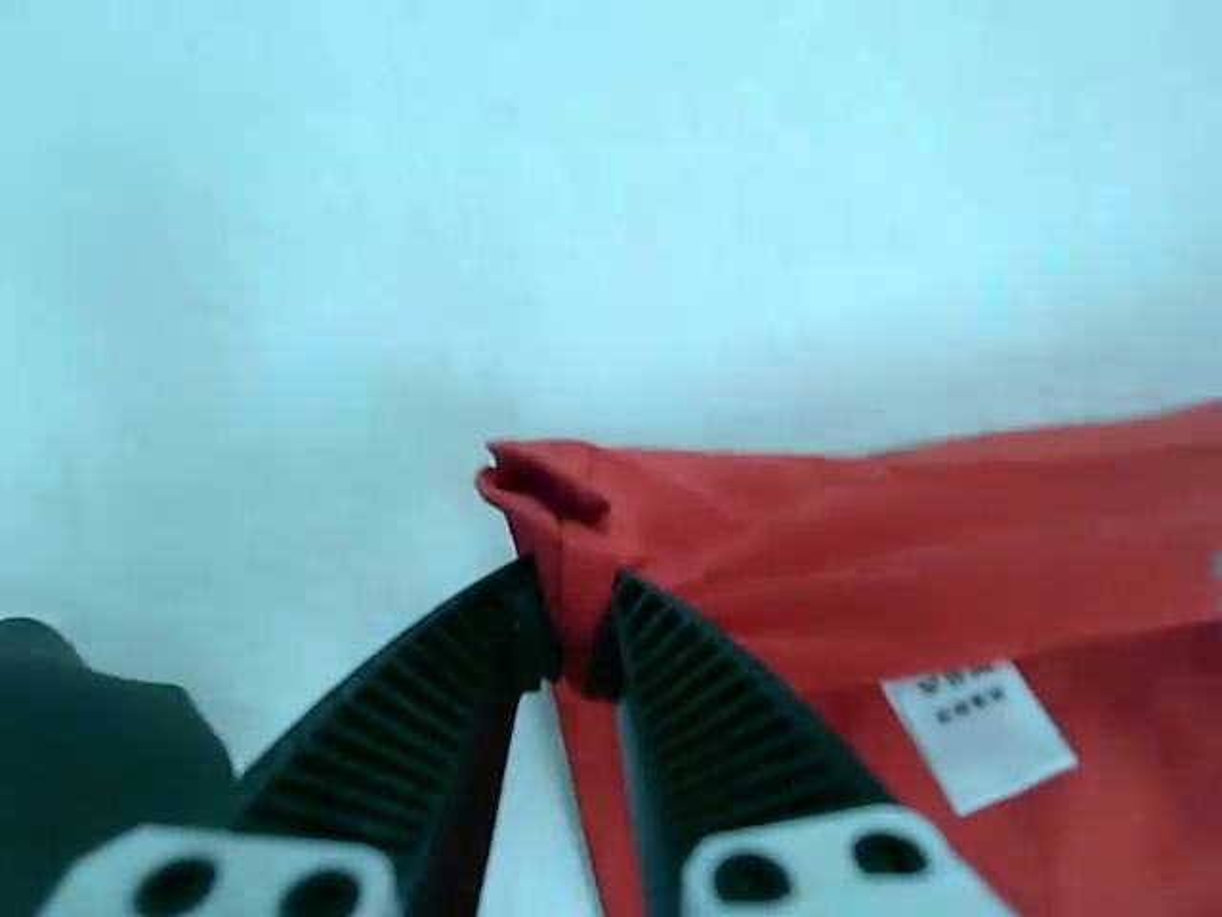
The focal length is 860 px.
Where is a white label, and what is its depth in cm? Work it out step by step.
Location: (974, 726)
Opposite edges: (949, 674), (1020, 792)
Size in pixels = sqrt((1020 - 949)^2 + (792 - 674)^2) = 138 px
Real size: about 2.9 cm
Depth = focal length * real size / size in pixels = 860 * 2.9 / 138 = 18.1 cm
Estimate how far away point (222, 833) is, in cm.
7.7
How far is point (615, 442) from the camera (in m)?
0.22
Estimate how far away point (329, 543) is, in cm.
22.7
